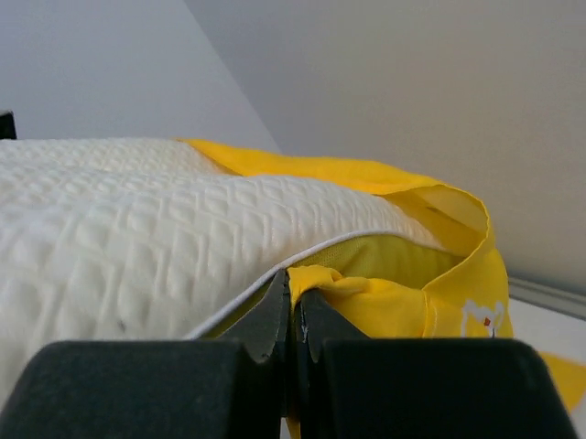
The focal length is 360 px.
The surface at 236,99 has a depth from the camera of 33.9 in.
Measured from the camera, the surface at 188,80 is 30.9 in away.
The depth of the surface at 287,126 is 34.0 in.
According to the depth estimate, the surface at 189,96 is 31.3 in from the camera.
